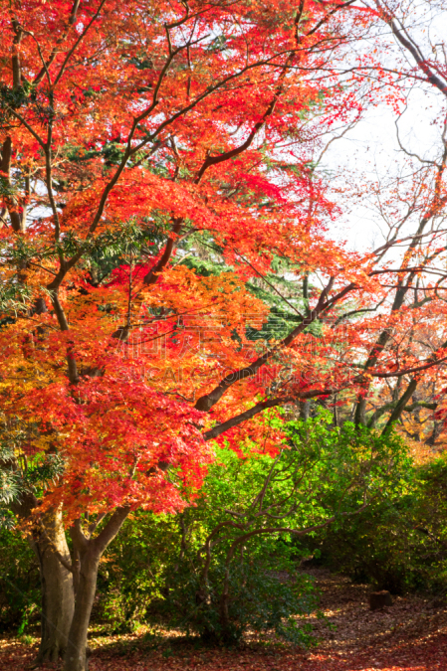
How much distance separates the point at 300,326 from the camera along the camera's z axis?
7.12 metres

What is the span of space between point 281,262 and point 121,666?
417 inches

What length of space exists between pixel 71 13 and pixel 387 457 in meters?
7.69

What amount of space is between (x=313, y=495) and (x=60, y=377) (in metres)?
4.44

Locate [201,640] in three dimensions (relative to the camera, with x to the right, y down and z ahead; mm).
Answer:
(-290, 4051, 7253)

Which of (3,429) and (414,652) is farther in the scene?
(414,652)

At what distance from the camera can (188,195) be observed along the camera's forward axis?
638cm

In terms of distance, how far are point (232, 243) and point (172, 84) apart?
202 centimetres

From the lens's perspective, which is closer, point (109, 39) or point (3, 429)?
point (3, 429)

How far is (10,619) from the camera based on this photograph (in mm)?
8706

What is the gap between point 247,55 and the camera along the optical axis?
6229 millimetres

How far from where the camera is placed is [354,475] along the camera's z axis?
344 inches

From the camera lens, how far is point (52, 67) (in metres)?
6.98

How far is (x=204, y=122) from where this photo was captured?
6.78 m

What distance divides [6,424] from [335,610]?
24.0 ft

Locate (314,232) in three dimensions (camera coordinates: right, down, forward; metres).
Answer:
(1.27, -1.45, 7.81)

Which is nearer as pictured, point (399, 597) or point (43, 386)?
point (43, 386)

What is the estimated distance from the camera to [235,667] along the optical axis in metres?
6.48

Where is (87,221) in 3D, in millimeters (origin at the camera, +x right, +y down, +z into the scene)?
(-1541, -1291, 6336)

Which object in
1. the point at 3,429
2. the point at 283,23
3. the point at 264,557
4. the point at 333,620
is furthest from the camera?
the point at 333,620

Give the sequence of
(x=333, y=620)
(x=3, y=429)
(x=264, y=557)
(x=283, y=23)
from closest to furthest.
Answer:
(x=3, y=429), (x=283, y=23), (x=264, y=557), (x=333, y=620)

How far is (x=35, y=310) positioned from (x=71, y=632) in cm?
402

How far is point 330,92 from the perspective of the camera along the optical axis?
679 centimetres
